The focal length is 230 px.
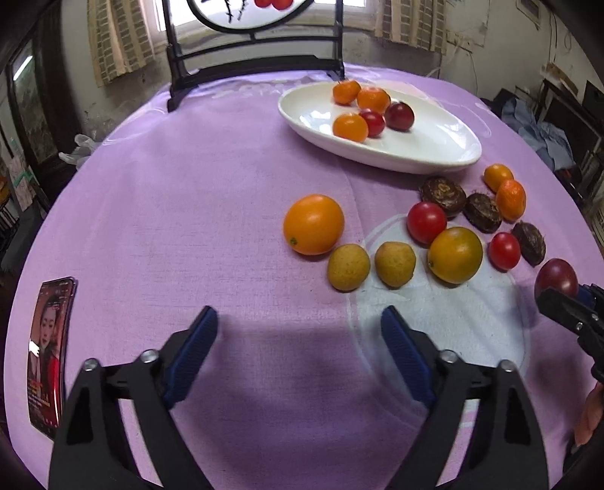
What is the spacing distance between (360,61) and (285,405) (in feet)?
4.016

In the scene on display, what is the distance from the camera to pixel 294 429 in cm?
9.3

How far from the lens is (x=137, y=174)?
215 mm

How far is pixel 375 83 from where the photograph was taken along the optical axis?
1.220 ft

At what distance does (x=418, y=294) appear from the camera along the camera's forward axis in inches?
5.29

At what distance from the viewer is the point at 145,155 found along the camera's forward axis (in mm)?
237

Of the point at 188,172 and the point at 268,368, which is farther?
the point at 188,172

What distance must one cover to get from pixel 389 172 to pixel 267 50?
3.304 ft

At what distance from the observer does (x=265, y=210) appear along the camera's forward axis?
6.95 inches

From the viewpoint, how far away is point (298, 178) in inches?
7.79

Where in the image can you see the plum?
[557, 277]

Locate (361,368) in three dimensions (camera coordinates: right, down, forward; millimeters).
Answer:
(34, 65, 110)

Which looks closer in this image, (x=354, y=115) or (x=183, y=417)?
(x=183, y=417)

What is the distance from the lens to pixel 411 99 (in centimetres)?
28.6

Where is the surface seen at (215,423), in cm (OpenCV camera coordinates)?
(-4.5, 9.5, 9.4)

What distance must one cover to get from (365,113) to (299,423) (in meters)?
0.276

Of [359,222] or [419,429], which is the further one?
[359,222]

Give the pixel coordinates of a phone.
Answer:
[49, 351]

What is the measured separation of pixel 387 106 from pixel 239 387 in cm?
34.8
